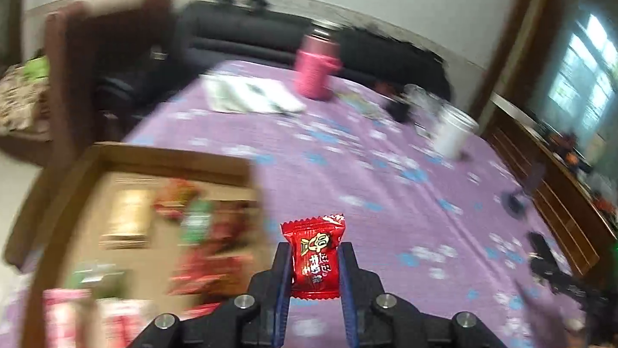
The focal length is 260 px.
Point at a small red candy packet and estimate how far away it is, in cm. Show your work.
Location: (315, 261)
Edge pixels: (312, 217), (325, 299)
Apparent size = sqrt((325 - 312)^2 + (299 - 217)^2) = 83 px
Physical size: about 3.9 cm
Distance from the camera = focal length * physical size / apparent size = 260 * 3.9 / 83 = 12.2 cm
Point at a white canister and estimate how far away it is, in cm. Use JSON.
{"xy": [453, 131], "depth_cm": 53.2}
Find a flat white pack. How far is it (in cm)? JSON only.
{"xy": [249, 94], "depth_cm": 52.5}
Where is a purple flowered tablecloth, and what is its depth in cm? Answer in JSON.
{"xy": [403, 193], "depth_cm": 40.7}
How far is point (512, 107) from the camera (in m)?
1.120
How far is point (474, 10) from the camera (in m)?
1.348
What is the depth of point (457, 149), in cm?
55.7
